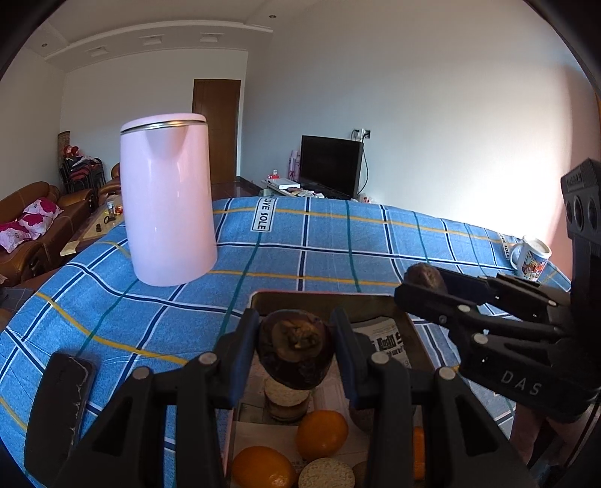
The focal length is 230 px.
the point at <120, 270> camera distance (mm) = 271
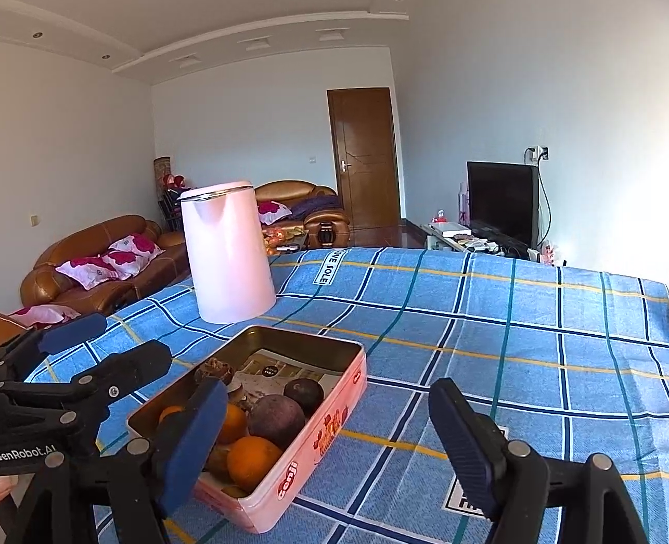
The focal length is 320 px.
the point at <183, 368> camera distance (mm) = 360
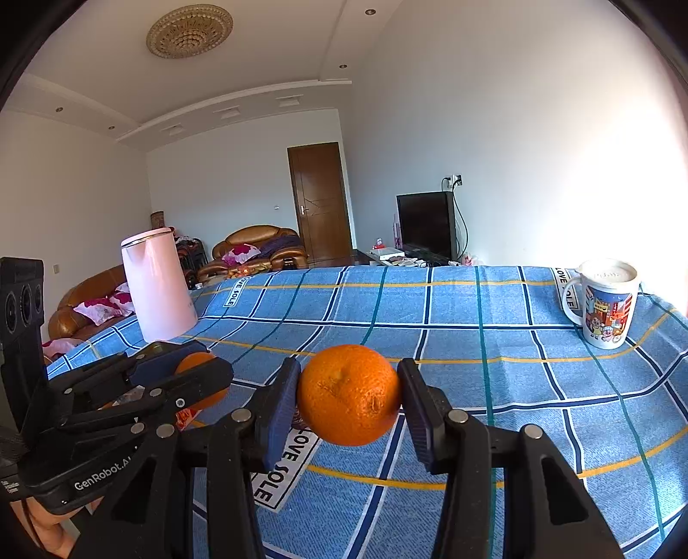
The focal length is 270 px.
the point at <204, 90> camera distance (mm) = 2318
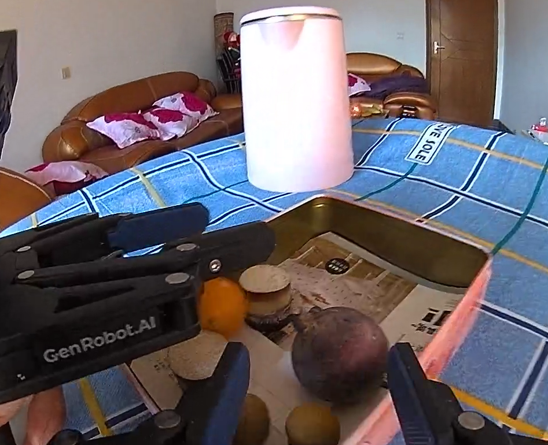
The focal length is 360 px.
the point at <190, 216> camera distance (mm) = 200
